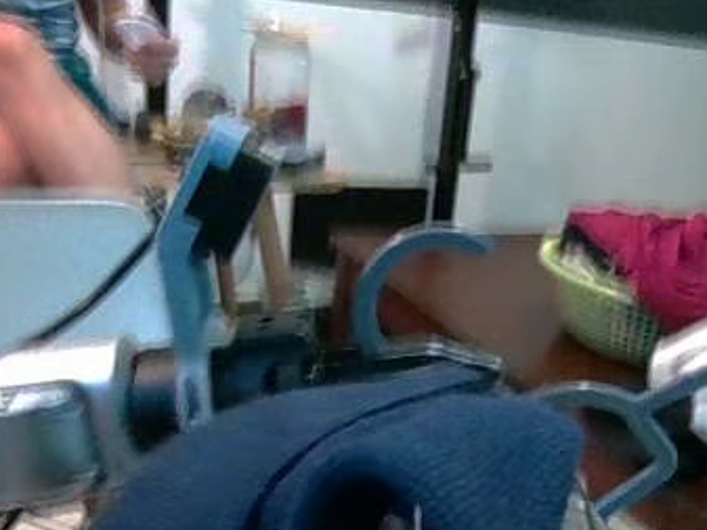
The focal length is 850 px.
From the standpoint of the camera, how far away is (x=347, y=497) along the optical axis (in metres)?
0.09

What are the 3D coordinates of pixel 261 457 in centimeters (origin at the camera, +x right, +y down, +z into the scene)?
(-1.1, 2.4, 10.5)

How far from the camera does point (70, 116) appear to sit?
3.885ft

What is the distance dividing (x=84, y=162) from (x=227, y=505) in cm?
114.3

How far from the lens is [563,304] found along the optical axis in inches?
37.10

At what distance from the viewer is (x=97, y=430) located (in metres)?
0.36

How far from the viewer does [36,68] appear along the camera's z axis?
1.18 metres

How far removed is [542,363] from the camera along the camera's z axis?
87.7 centimetres

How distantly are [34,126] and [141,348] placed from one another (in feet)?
2.90

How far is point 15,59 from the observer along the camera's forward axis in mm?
1168

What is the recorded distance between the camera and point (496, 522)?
76mm

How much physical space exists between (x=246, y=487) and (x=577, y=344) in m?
0.86

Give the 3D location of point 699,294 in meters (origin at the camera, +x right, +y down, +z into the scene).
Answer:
(0.344, 0.029, 0.824)

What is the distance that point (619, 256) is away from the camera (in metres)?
0.89

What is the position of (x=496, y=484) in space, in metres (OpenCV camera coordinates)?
(0.014, 0.021, 0.080)
